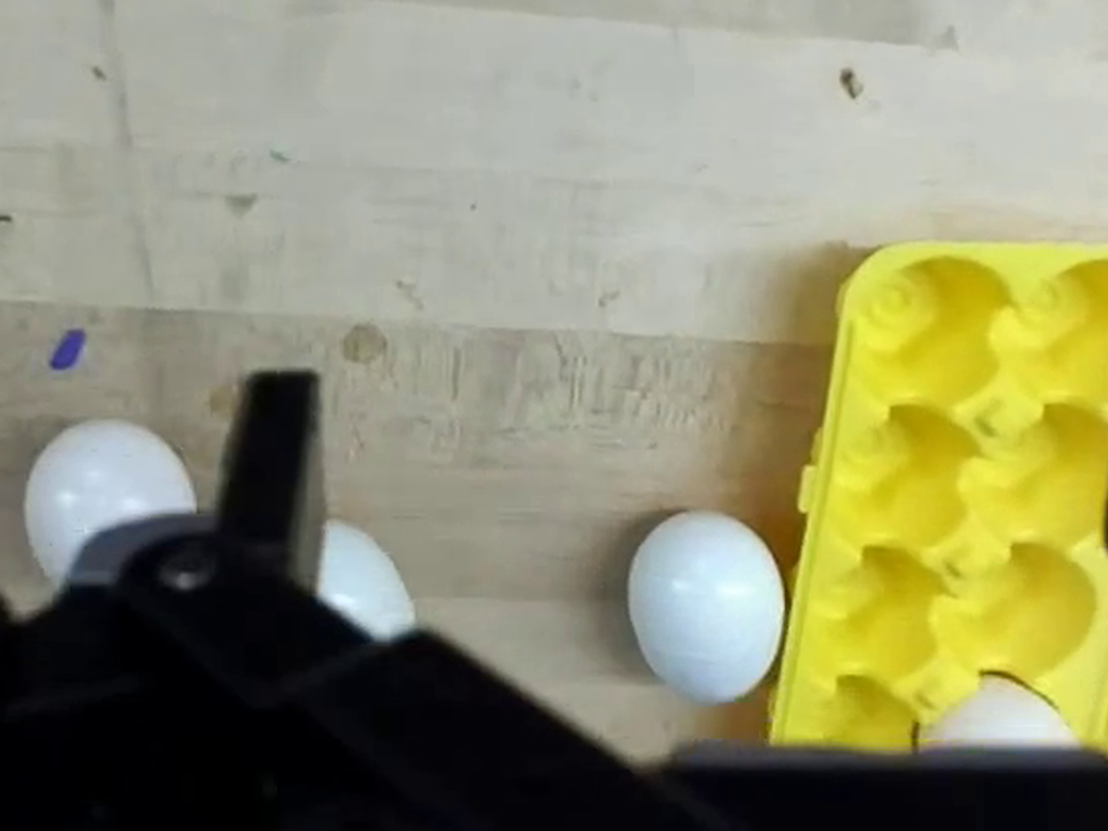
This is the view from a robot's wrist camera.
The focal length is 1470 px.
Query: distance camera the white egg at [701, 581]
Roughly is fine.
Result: 0.42 meters
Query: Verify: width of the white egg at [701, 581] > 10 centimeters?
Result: no
